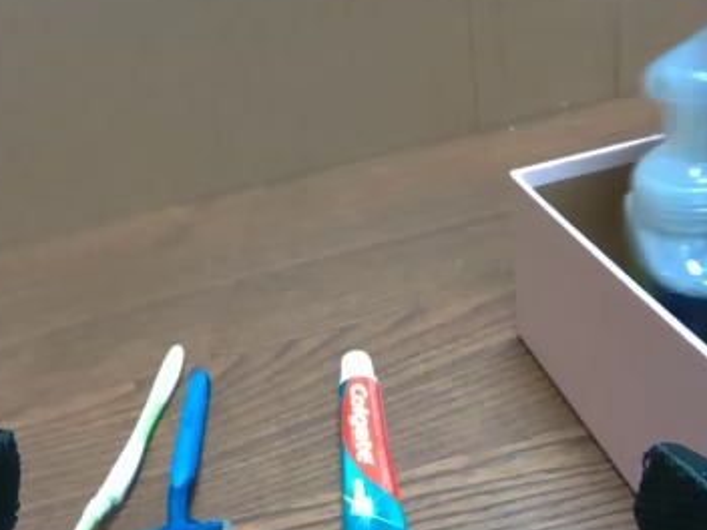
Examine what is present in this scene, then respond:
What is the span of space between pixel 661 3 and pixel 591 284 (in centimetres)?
45.7

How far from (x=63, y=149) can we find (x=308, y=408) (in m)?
0.36

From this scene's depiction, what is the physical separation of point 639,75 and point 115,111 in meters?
0.49

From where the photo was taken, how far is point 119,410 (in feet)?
1.24

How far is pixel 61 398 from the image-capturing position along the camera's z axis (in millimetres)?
396

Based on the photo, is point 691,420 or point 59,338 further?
point 59,338

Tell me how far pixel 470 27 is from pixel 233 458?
0.43 m

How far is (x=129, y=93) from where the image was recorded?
0.55 meters

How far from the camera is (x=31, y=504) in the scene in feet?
1.07

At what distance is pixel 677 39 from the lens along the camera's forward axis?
62.5cm

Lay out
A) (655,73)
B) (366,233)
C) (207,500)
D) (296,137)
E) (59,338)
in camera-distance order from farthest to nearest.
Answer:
1. (296,137)
2. (366,233)
3. (59,338)
4. (207,500)
5. (655,73)

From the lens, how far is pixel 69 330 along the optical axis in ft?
1.50

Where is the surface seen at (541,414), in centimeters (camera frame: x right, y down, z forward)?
(9.1, 7.3, 32.5)

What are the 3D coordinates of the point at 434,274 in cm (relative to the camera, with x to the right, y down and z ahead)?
(5.4, 0.6, 44.3)

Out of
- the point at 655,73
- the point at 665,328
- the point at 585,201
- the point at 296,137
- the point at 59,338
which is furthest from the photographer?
the point at 296,137

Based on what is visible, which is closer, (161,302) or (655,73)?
(655,73)

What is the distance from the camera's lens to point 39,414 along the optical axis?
0.39m

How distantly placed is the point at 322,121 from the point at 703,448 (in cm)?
44.1

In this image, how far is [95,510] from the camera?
30.2 centimetres

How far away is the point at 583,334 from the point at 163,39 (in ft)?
1.35

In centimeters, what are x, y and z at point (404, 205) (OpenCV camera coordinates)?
(4.1, -4.9, 53.2)

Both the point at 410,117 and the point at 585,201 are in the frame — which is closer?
the point at 585,201

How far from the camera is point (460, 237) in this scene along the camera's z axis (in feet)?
1.56
